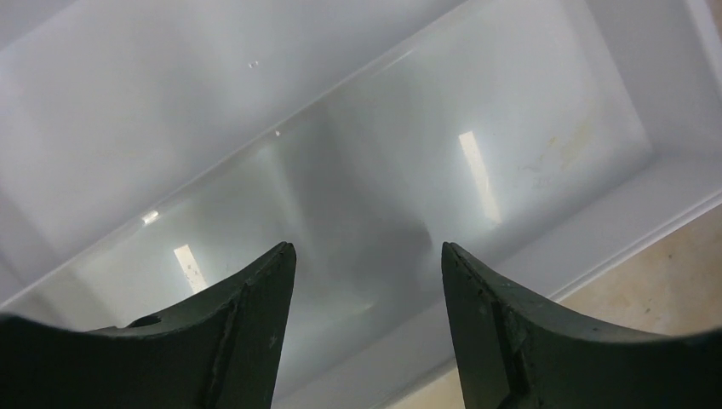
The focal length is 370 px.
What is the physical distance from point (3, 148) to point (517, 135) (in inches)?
8.11

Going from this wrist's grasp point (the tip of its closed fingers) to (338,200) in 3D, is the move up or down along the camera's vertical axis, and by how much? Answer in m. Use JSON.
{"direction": "up", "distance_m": 0.021}

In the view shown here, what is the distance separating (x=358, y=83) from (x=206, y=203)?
79 mm

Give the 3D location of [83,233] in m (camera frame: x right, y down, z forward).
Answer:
(-0.116, 0.012, 0.149)

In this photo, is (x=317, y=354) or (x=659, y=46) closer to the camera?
(x=659, y=46)

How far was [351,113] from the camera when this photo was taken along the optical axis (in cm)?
15.0

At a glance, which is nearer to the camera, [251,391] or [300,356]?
[251,391]

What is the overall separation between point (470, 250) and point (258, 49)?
0.399 feet

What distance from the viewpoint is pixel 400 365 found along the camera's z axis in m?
0.155

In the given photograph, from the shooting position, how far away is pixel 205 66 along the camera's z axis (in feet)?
0.465

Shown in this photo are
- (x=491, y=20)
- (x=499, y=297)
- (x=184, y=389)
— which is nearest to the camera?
(x=184, y=389)

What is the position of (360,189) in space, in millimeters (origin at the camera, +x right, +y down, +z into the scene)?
(-3, -6, 155)

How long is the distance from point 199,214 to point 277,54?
72mm

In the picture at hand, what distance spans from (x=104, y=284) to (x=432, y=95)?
0.159m

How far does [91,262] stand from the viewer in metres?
0.151

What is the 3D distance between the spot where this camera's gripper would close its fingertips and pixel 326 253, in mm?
20

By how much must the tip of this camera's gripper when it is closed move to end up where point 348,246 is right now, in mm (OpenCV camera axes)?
(-8, -1, 10)

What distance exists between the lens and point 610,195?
164 mm

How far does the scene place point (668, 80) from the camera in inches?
5.38

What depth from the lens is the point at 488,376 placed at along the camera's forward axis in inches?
3.65

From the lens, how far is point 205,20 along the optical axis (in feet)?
0.457

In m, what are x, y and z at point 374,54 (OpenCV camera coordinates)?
(0.003, -0.060, 0.146)

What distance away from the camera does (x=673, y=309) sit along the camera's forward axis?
181 millimetres

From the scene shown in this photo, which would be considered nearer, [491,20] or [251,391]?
[251,391]

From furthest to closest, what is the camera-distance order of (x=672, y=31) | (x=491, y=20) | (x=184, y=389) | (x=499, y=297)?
(x=491, y=20), (x=672, y=31), (x=499, y=297), (x=184, y=389)

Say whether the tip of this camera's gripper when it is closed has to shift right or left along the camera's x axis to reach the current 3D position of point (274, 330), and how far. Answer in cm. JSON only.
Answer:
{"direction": "left", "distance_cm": 2.9}

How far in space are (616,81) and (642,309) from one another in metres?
0.111
